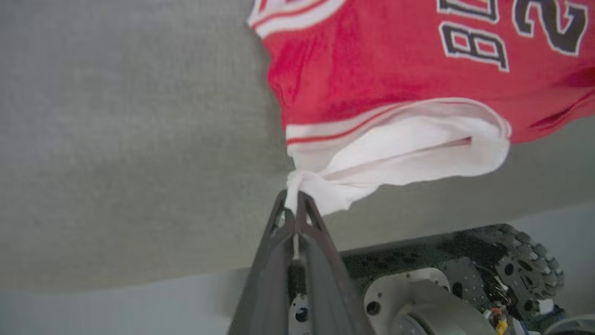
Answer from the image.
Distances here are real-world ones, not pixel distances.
How far would I have to move to get from point 42,171 to point 543,187 in a straight line?
Answer:
It's about 463 mm.
How far would I have to move to get from point 366,56 to point 101,134 in a straight line?
Answer:
It's about 218 mm.
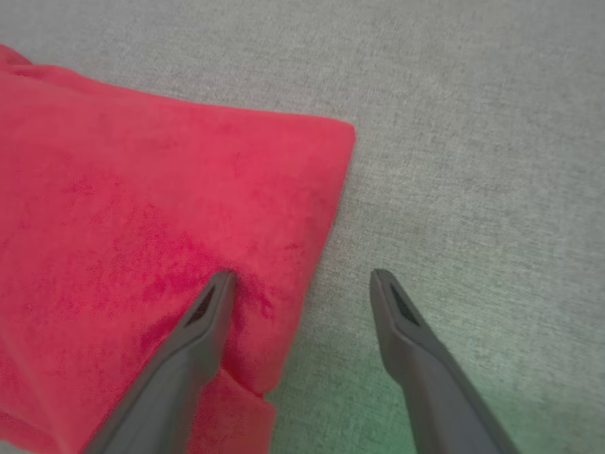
How far would I have to move to get from point 373,369 to point 347,11 in a straight line?
Answer:
It's about 187 mm.
How far would I have to move to get from point 461,278 to point 352,241 in a straight line?
Answer:
It's about 43 mm.
